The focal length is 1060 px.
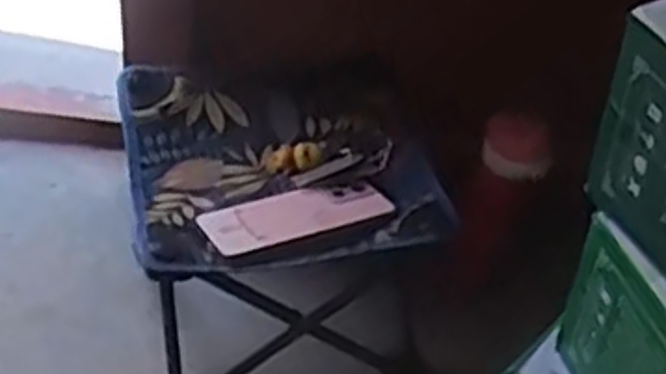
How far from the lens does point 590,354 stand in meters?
0.711

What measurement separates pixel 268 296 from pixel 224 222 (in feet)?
0.247

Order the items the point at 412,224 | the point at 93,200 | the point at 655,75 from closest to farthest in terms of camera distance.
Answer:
the point at 655,75 → the point at 412,224 → the point at 93,200

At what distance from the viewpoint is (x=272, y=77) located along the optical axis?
1.080 m

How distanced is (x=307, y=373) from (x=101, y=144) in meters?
0.385

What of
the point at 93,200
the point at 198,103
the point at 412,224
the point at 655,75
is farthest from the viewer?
the point at 93,200

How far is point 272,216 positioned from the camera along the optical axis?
924 millimetres

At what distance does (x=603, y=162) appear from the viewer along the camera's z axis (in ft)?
2.099

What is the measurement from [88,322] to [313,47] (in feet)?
1.210

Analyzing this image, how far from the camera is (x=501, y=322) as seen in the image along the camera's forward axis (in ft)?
3.556

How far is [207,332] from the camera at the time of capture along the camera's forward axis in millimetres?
1053

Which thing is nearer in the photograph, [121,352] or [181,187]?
[181,187]

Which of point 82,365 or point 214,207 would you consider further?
point 82,365

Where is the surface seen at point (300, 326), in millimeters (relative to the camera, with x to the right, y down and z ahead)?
(-29, 124, 944)

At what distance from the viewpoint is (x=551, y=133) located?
3.268ft

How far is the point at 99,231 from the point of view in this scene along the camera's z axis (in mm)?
1130

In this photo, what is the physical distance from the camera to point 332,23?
3.634 feet

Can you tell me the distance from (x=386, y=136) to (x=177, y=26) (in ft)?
0.824

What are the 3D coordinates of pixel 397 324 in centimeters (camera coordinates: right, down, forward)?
(6.5, 14.0, 107.9)

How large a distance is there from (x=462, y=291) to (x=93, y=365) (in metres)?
0.385

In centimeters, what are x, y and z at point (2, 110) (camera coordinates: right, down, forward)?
(-39.6, -9.2, 126.6)

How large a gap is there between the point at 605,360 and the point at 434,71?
20.96 inches

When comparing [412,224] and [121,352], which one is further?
[121,352]
